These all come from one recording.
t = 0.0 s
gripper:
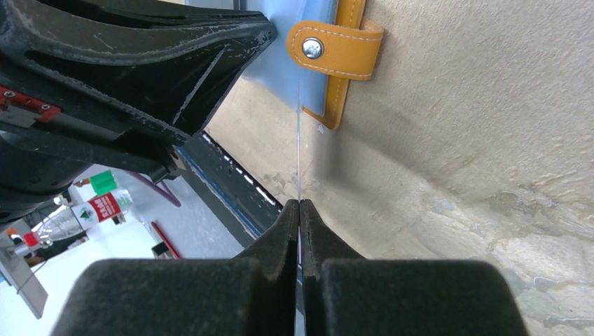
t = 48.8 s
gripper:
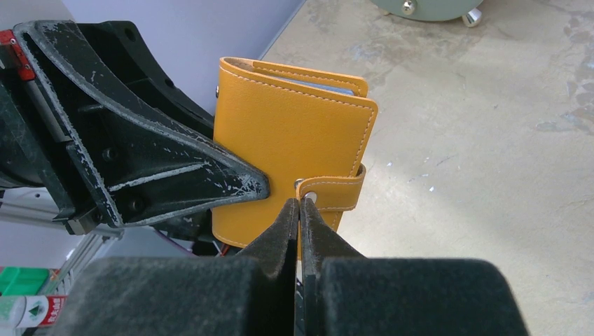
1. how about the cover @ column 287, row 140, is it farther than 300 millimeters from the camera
no
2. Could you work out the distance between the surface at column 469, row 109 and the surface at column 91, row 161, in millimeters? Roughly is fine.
435 millimeters
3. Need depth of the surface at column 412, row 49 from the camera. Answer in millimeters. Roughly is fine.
493 millimeters
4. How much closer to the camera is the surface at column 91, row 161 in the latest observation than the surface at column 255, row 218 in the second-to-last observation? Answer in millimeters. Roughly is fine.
170 millimeters
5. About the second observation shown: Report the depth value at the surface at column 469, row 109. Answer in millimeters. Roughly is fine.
416 millimeters
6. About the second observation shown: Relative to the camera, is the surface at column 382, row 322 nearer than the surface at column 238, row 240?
yes
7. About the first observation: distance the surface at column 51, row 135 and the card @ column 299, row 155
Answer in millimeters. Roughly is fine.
144 millimeters
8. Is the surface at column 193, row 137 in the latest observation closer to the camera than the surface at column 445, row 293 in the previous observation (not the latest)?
no
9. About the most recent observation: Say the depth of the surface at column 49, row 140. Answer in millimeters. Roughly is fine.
139 millimeters
